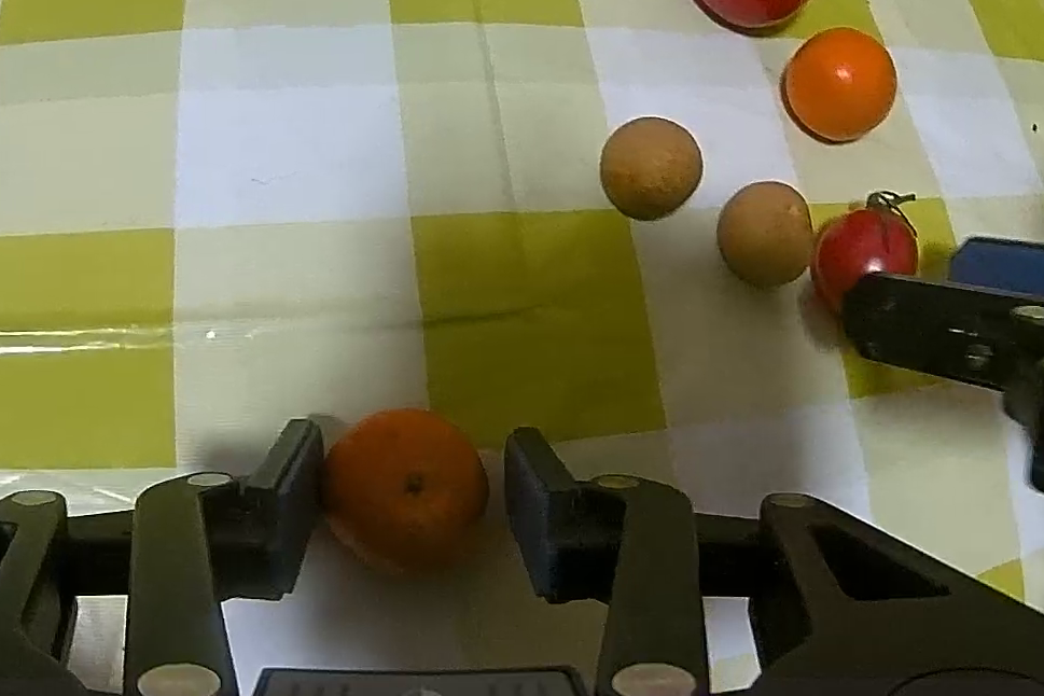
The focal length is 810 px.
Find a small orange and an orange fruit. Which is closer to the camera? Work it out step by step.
Small orange: at (839, 79), depth ≈ 19.7 cm
Orange fruit: at (402, 483), depth ≈ 14.1 cm
Depths: 14.1 < 19.7
Closer to the camera: orange fruit
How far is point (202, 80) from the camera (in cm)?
19.8
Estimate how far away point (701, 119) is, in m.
0.21
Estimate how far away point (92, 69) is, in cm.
19.5
